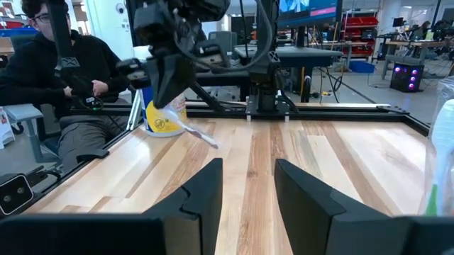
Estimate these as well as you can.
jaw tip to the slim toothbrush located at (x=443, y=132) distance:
13.5 cm
